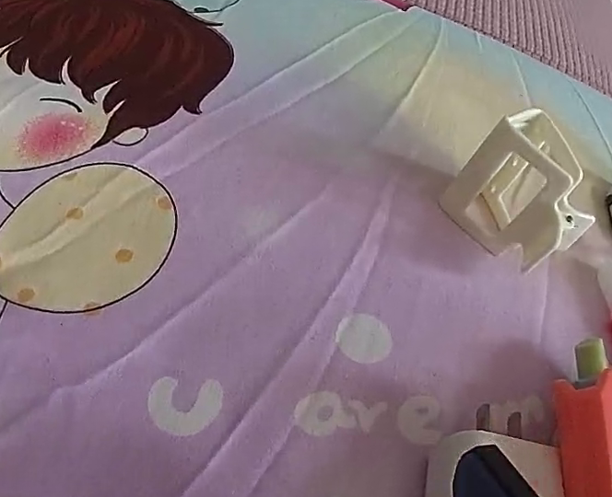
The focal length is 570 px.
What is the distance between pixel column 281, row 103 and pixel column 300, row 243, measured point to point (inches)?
3.0

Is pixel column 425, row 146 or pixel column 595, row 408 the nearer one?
pixel column 595, row 408

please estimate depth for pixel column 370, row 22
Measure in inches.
12.1

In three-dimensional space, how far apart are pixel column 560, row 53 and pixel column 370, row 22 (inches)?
7.5

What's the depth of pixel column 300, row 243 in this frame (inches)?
7.8

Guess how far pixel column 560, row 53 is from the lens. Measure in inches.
15.7

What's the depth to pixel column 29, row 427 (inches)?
5.4

